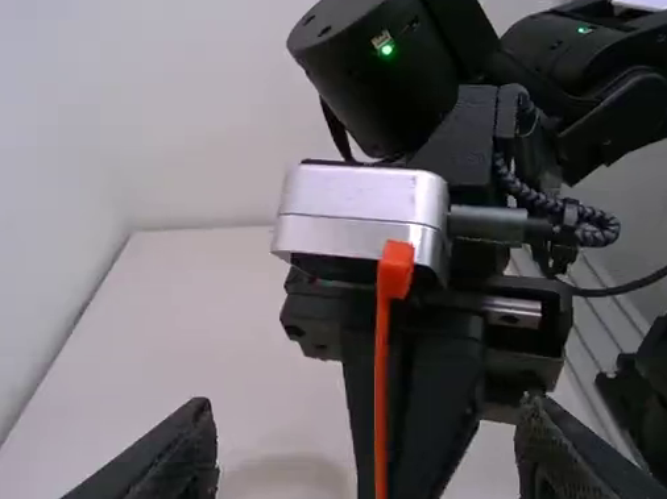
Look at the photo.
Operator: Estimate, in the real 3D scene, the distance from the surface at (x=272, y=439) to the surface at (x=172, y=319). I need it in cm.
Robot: Around 27.7 cm.
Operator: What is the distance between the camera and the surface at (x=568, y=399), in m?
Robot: It's about 0.595 m away.
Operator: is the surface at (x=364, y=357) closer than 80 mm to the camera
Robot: No.
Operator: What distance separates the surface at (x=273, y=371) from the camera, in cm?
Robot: Approximately 67.0 cm.
